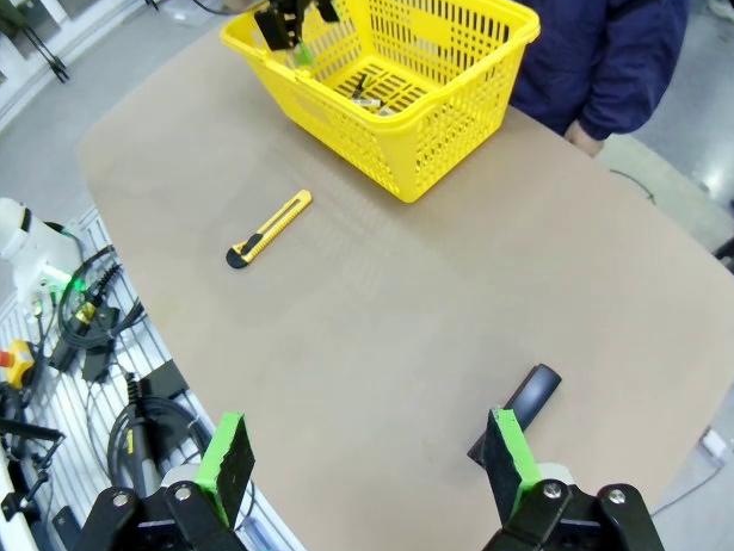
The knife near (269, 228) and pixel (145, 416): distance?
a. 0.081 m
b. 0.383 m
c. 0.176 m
b
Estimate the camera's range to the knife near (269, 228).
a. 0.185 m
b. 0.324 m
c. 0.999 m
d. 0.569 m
d
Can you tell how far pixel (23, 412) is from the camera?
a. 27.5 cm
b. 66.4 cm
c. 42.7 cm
b
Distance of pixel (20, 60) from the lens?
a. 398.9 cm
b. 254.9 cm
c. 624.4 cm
b
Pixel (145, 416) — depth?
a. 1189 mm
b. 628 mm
b
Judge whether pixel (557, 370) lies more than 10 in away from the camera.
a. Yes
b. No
a
